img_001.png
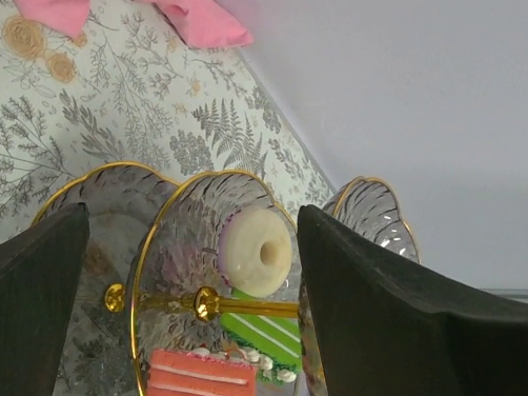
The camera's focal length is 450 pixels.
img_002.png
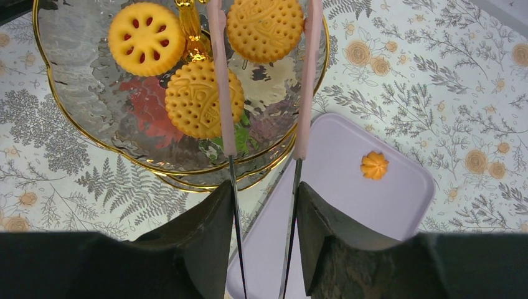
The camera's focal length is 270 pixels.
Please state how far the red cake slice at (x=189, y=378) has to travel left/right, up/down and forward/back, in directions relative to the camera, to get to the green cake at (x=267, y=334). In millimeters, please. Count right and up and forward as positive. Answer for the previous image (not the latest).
(+55, +9, +47)

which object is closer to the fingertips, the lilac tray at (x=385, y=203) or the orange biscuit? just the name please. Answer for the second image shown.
orange biscuit

